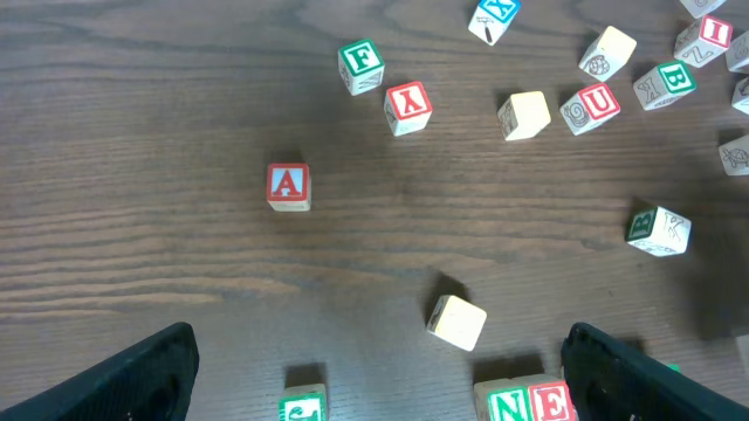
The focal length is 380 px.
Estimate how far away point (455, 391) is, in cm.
29.0
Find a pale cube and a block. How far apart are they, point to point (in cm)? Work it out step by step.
Pale cube: at (523, 115), depth ~ 31.6 cm
Block: at (610, 52), depth ~ 34.0 cm
Offset in the image plane ~ 10.9 cm
Depth offset = 34.0 - 31.6 = 2.4 cm
Distance = sqrt(offset in the image plane**2 + depth offset**2) = sqrt(10.9**2 + 2.4**2) = 11.2 cm
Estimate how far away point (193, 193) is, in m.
0.308
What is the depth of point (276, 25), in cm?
35.2
